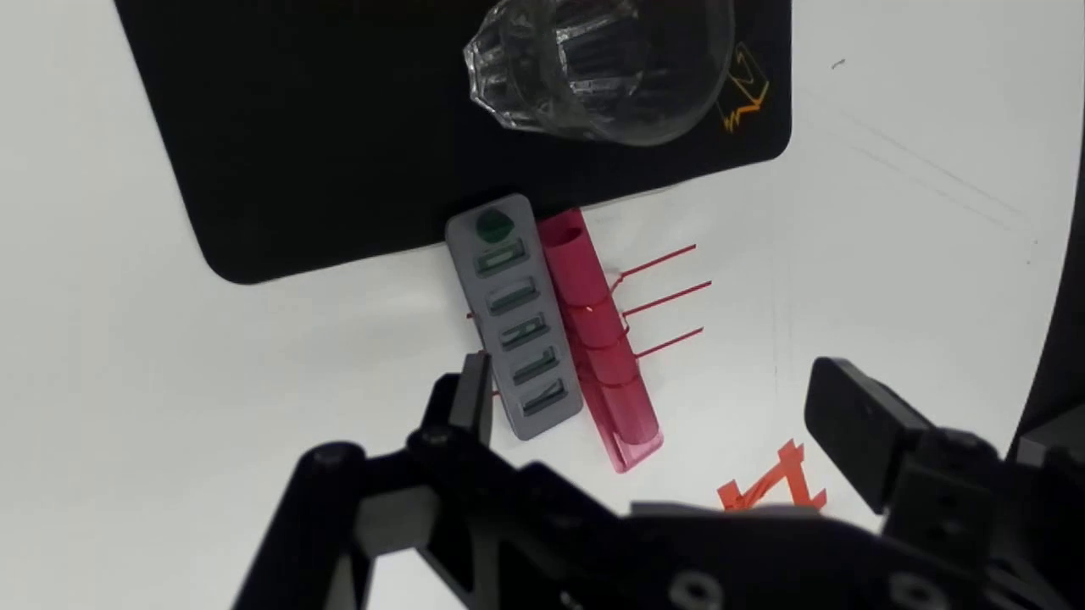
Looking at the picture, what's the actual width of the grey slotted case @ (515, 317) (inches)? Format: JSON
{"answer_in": 2.0}
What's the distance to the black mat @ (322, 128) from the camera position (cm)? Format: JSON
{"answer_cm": 27.9}
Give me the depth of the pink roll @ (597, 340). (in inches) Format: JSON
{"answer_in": 13.8}
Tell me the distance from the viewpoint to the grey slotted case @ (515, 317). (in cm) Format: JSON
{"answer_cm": 33.7}
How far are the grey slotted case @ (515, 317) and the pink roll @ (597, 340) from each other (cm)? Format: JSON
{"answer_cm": 5.2}
